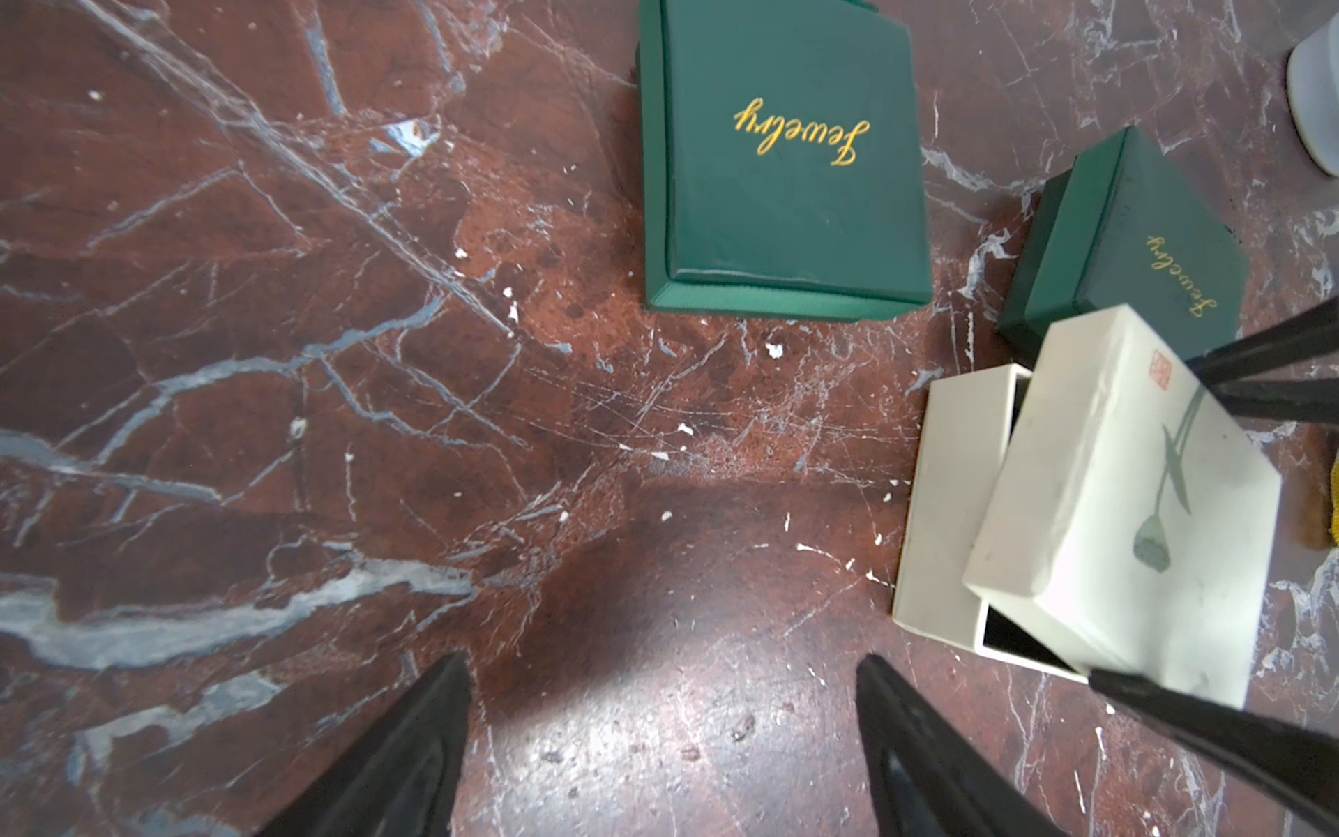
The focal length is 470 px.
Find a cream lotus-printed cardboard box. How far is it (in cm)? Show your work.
Location: (1118, 559)
Opposite edges: (1097, 667), (1165, 343)
Size in the image = √((1165 - 1097)² + (667 - 343)²) = 331 px
Physical size ≈ 9.0 cm
Depth = focal length × physical size / size in the image = 470 × 9.0 / 331 = 12.8 cm
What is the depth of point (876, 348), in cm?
17.6
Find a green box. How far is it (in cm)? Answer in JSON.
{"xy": [783, 216], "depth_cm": 12.5}
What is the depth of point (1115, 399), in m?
0.130
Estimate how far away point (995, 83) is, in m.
0.214
